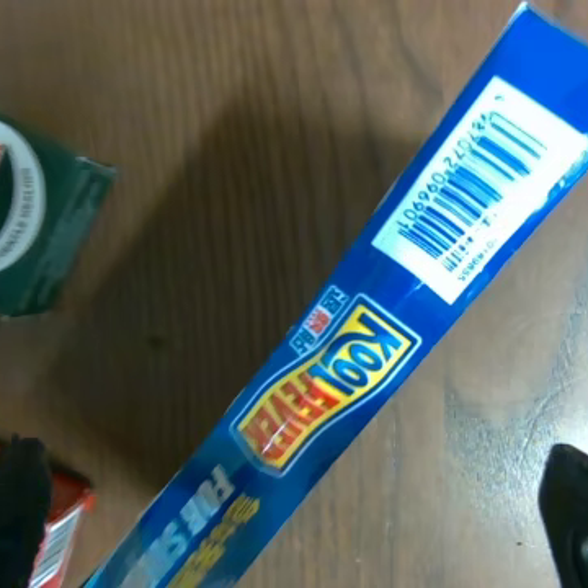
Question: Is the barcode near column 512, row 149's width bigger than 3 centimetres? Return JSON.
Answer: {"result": false}

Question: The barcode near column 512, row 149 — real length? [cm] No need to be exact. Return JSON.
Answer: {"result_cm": 3}

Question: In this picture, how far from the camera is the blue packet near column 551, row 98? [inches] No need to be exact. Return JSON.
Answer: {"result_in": 3}

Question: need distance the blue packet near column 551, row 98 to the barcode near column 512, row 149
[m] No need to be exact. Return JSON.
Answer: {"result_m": 0.01}

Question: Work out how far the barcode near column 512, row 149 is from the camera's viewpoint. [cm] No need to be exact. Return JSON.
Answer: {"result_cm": 9}

